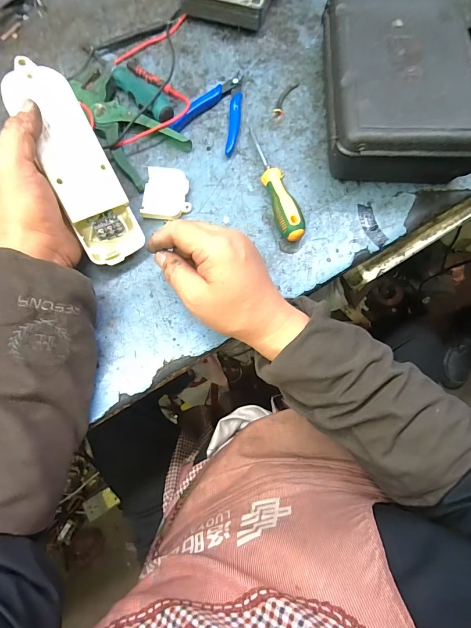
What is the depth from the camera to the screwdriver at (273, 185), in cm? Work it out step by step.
Opposite edges: (251, 128), (291, 243)
True size across the view ≈ 13.8 cm
Size in the image = sqrt((291 - 251)^2 + (243 - 128)^2) = 122 px
Focal length ≈ 340 px
Distance from the camera = focal length * true size / size in the image = 340 * 13.8 / 122 = 38.5 cm
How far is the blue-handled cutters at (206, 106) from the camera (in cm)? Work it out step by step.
Opposite edges: (172, 128), (242, 76)
True size across the view ≈ 10.8 cm
Size in the image = sqrt((242 - 172)^2 + (128 - 76)^2) = 87 px
Distance from the camera = focal length * true size / size in the image = 340 * 10.8 / 87 = 42.2 cm
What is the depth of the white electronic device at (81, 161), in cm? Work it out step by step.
Opposite edges: (15, 57), (127, 257)
True size across the view ≈ 22.0 cm
Size in the image = sqrt((127 - 15)^2 + (257 - 57)^2) = 229 px
Distance from the camera = focal length * true size / size in the image = 340 * 22.0 / 229 = 32.7 cm
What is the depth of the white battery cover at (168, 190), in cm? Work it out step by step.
Opposite edges: (165, 167), (165, 220)
True size across the view ≈ 6.0 cm
Size in the image = 220 - 167 = 53 px
Distance from the camera = focal length * true size / size in the image = 340 * 6.0 / 53 = 38.5 cm
